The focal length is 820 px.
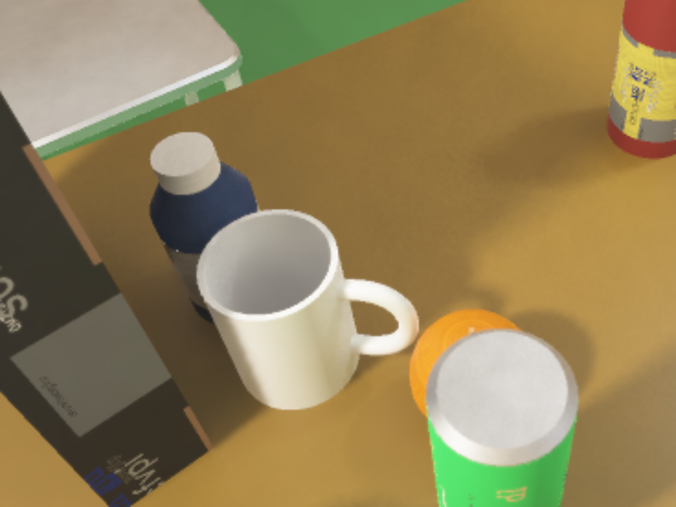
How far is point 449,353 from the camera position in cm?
28.9

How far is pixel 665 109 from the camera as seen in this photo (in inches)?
18.66

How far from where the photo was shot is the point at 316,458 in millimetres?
417

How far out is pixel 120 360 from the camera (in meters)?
0.35

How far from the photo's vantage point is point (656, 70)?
1.491ft

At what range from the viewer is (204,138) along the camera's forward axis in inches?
16.15

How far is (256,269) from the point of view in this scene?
0.44m

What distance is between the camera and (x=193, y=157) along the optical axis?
0.40 metres

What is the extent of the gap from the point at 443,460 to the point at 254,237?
17.5 cm

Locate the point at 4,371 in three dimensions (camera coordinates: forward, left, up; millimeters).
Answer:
(316, 118, -42)

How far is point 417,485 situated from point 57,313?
187mm

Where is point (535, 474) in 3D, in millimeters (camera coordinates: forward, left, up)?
(273, -67, -75)

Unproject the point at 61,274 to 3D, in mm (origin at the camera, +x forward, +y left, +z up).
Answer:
(303, 95, -7)

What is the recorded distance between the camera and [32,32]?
1.42 m
